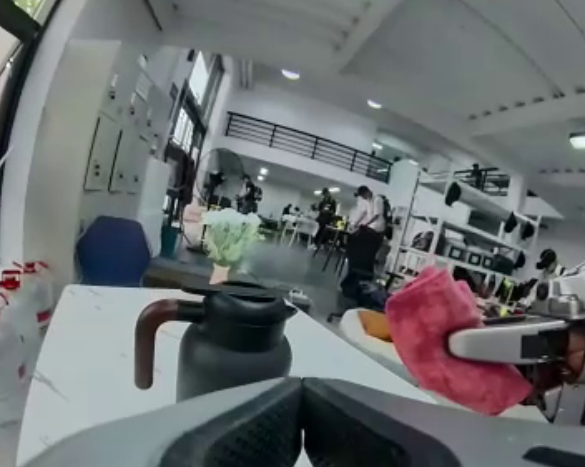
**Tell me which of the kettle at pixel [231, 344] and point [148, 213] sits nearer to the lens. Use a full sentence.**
Between the kettle at pixel [231, 344] and point [148, 213], the one that comes first in depth is the kettle at pixel [231, 344].

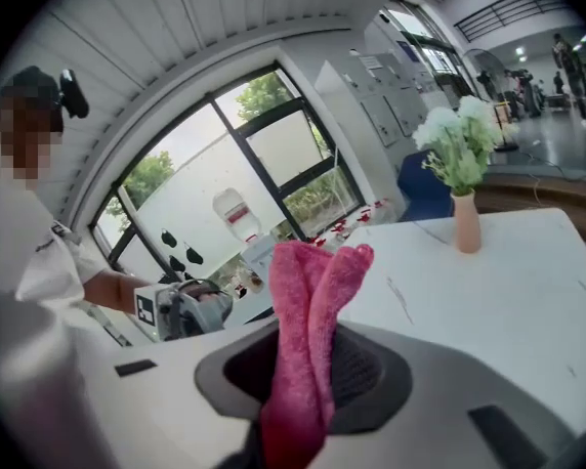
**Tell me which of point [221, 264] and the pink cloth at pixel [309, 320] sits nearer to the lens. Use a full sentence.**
Between point [221, 264] and the pink cloth at pixel [309, 320], the one that comes first in depth is the pink cloth at pixel [309, 320].

